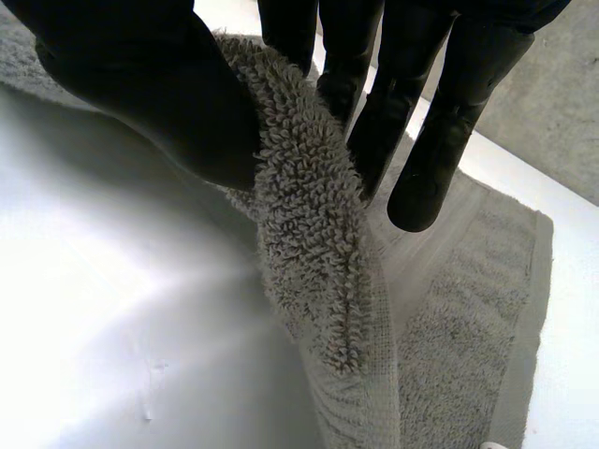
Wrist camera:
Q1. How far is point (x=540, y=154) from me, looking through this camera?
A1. roughly 55.4 centimeters

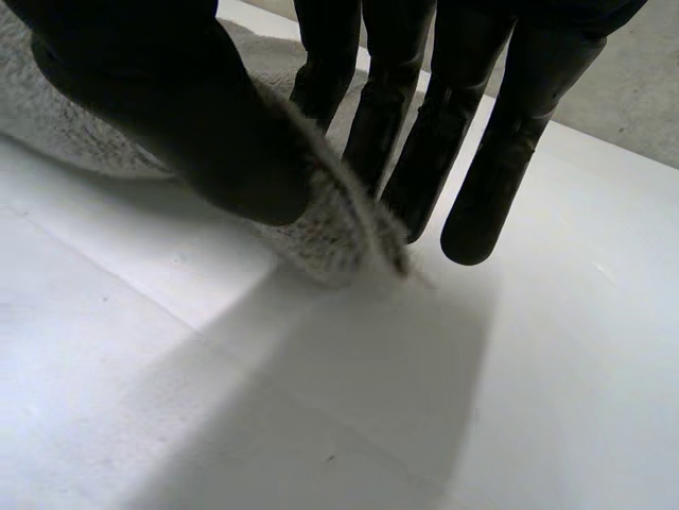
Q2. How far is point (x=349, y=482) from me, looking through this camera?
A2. roughly 11.4 centimeters

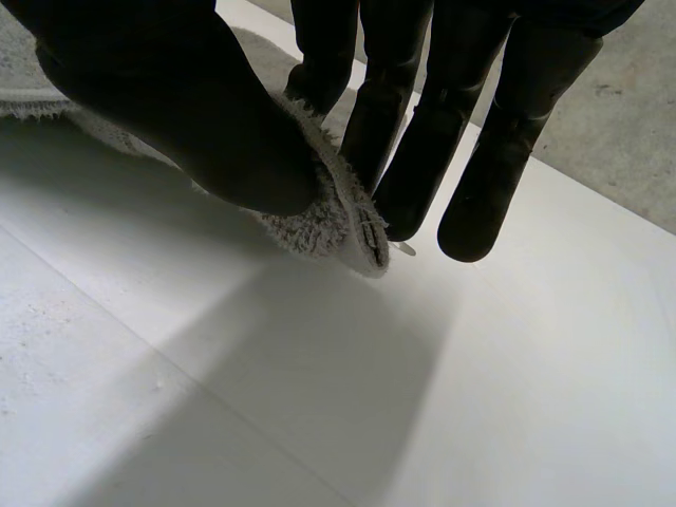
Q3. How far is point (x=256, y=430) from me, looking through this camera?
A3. roughly 13.7 centimeters

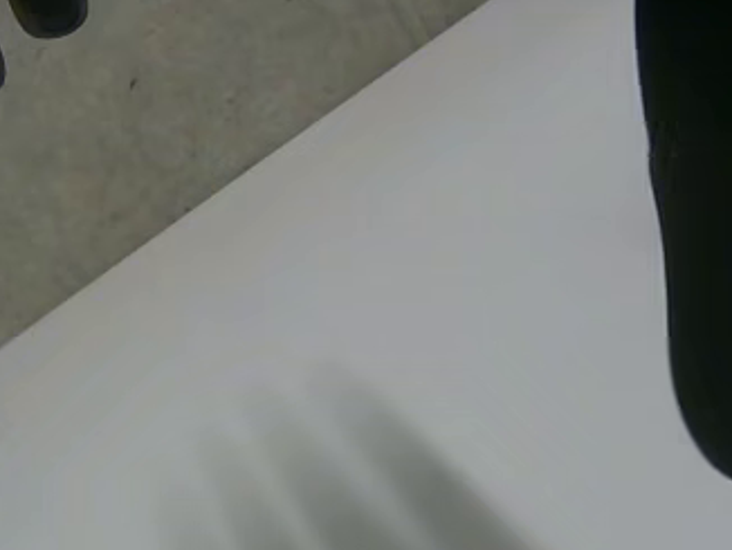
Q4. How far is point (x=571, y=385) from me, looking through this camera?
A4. roughly 28.2 centimeters

